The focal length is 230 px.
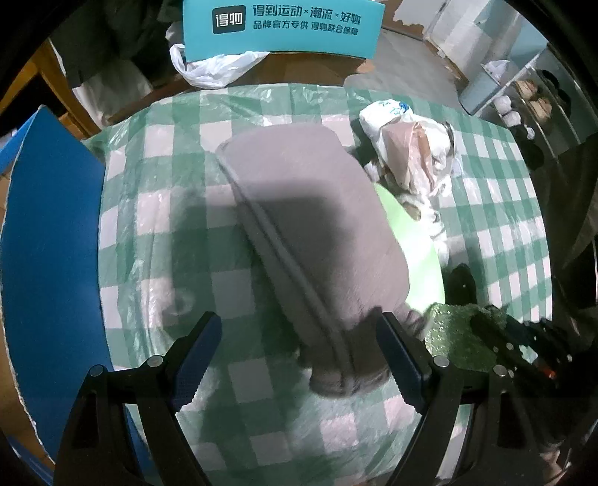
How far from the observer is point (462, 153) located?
0.763 feet

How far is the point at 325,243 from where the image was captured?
0.136 m

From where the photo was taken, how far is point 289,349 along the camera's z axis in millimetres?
161

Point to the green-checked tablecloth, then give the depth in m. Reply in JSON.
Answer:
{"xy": [163, 223], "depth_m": 0.154}

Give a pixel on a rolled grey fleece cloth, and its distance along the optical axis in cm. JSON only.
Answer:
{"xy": [299, 232], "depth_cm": 14.1}

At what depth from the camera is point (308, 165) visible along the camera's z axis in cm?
15.4

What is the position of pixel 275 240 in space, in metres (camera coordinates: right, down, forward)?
(-0.015, -0.002, 0.143)

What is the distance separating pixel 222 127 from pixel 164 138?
5.4 centimetres

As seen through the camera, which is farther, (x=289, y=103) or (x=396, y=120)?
(x=289, y=103)

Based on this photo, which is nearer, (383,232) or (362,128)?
(383,232)

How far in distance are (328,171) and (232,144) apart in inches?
3.14

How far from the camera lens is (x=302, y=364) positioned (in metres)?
0.160

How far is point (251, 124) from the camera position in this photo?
186 millimetres

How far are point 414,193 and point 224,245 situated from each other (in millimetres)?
148

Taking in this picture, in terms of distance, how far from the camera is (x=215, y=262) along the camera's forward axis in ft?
0.531

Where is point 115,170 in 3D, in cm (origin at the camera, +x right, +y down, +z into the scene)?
(-17.4, -7.2, 15.9)

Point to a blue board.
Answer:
[51, 239]

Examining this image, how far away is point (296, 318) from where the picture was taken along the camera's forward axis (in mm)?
133

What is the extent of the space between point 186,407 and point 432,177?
0.257 meters

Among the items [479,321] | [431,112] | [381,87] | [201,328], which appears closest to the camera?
[201,328]
